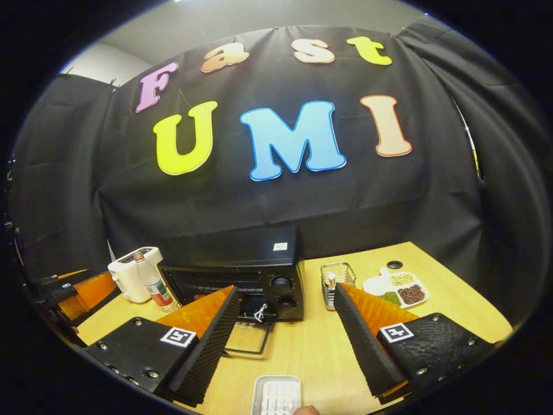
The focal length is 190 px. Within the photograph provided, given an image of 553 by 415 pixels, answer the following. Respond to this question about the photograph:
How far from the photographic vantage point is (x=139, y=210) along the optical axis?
0.717 metres

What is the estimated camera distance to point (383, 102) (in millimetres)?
534

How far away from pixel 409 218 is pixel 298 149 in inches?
19.66

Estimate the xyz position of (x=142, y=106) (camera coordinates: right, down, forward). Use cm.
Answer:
(-69.7, -58.9, 66.1)

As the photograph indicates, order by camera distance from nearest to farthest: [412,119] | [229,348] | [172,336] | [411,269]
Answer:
[172,336] < [229,348] < [411,269] < [412,119]

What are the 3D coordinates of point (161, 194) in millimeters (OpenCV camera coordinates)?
(-494, -66, 708)

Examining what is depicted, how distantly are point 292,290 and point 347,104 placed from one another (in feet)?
2.252

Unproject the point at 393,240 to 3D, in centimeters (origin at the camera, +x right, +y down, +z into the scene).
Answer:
(43.6, 13.8, 60.1)

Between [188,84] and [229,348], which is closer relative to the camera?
[229,348]

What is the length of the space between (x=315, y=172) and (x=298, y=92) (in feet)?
1.172

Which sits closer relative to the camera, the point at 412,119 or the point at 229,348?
the point at 229,348

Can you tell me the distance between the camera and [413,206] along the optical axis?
22.49 inches

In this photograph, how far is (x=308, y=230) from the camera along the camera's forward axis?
647 mm

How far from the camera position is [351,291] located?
0.118 metres

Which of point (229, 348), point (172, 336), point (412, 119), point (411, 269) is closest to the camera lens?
point (172, 336)

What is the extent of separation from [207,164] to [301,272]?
54.5 cm

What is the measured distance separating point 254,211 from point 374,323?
2.005ft

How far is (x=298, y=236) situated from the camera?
45.4cm

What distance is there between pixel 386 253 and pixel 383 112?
584mm

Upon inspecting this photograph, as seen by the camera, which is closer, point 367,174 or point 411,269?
point 411,269

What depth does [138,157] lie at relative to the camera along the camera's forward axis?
0.689 metres

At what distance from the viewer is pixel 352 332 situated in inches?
3.31

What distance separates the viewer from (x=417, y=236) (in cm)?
58.0
